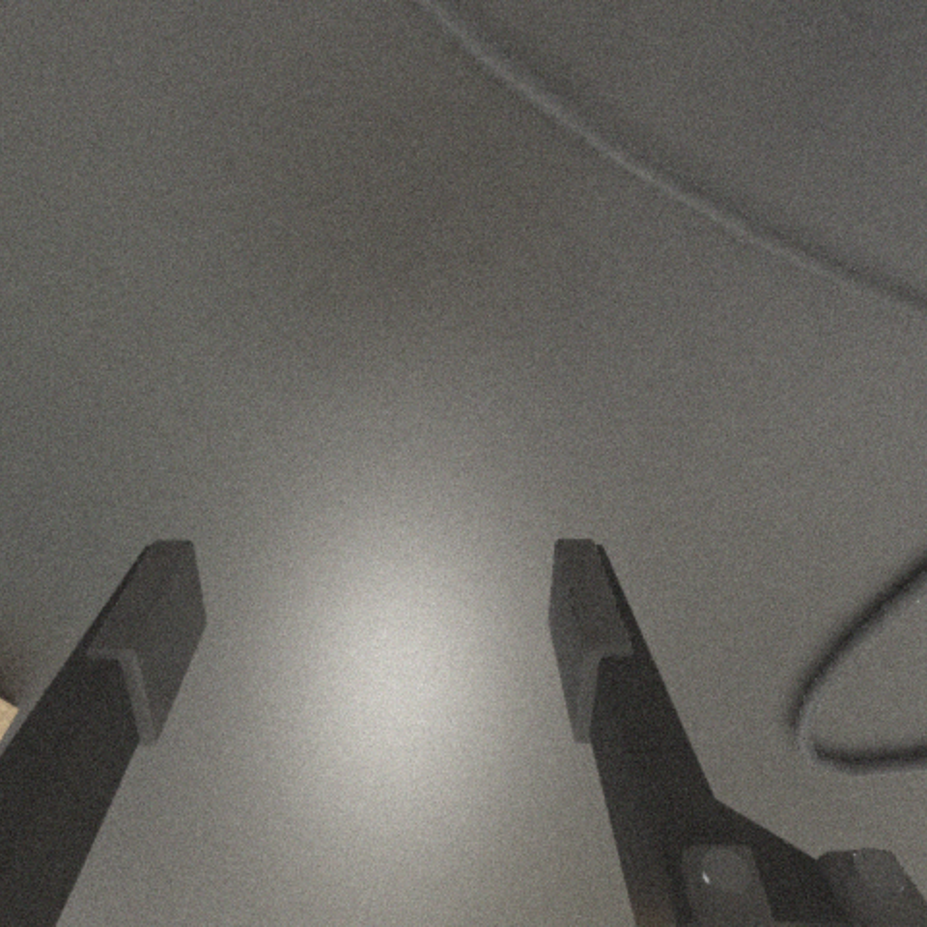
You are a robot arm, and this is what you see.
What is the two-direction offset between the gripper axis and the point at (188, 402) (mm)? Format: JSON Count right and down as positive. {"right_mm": -53, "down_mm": -6}
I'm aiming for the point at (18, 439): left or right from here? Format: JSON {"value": "left"}
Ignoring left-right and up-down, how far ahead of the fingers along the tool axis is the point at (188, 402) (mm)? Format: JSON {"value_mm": 70}
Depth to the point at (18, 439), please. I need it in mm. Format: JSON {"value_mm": 196}
